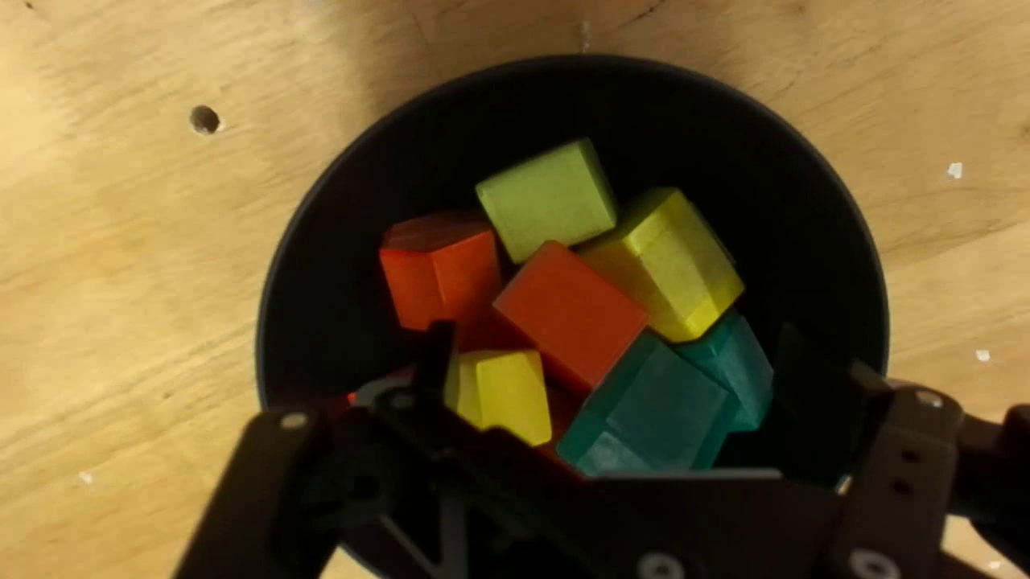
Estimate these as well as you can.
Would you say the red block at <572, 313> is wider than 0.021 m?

yes

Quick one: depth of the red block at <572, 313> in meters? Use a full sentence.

The estimated depth of the red block at <572, 313> from the camera is 0.168 m.

